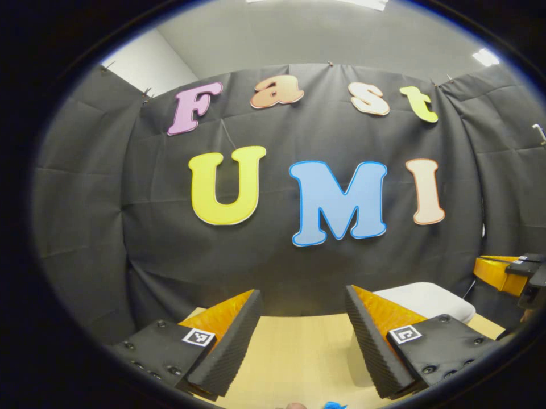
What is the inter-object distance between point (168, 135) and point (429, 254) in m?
1.395

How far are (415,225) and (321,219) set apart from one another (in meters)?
0.418

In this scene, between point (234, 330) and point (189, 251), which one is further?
point (189, 251)

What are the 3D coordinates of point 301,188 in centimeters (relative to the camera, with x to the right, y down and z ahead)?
(10.1, -6.4, 64.0)

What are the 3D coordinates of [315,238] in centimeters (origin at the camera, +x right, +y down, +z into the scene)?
(14.9, 13.7, 62.2)

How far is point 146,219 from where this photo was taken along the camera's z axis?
2.361 ft

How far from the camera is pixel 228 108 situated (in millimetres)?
713

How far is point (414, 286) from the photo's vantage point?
329mm

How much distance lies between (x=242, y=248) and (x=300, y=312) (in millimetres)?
392

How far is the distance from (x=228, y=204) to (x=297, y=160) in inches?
12.58

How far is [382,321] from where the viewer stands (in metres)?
0.070

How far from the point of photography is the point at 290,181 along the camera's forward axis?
2.144 ft

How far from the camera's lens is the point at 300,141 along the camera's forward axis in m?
0.658

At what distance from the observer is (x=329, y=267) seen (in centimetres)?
61.8

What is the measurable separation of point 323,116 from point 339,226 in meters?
0.513

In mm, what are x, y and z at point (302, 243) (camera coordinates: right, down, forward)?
(104, 157, 626)

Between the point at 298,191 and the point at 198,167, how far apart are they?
1.404ft

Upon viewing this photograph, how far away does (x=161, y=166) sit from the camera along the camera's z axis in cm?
72.9

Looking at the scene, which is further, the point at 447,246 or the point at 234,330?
the point at 447,246

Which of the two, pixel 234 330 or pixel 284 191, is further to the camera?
pixel 284 191

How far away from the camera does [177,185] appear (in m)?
0.709
